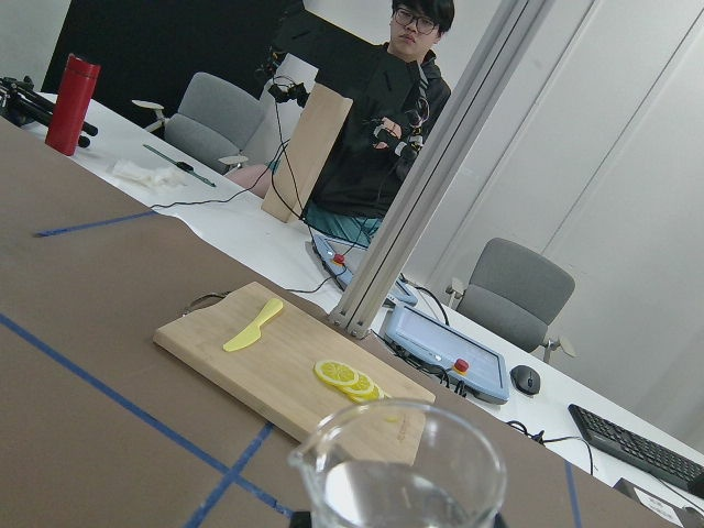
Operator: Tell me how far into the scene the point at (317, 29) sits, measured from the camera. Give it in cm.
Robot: Depth: 134.5 cm.
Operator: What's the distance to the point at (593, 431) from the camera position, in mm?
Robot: Estimated at 1154 mm.
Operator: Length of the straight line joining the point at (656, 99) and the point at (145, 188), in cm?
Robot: Estimated: 222.5 cm.
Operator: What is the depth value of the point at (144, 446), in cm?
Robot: Maybe 45.9 cm.
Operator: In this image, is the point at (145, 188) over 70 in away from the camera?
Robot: Nope
